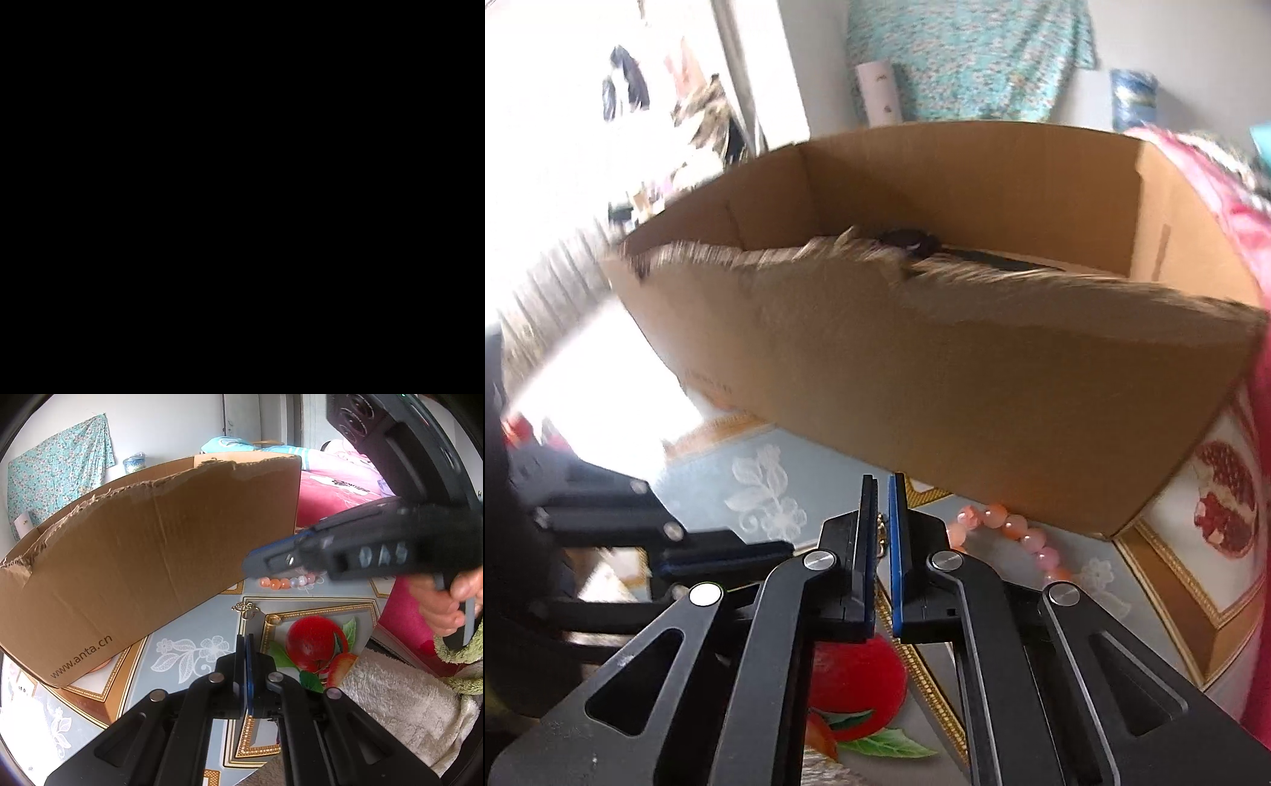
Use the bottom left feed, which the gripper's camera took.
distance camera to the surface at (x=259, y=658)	3.7 inches
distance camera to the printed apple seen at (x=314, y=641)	5.1 inches
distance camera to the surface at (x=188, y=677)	4.6 inches
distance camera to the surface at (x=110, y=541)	3.1 inches
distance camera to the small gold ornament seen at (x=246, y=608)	6.2 inches
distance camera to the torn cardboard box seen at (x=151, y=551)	4.0 inches
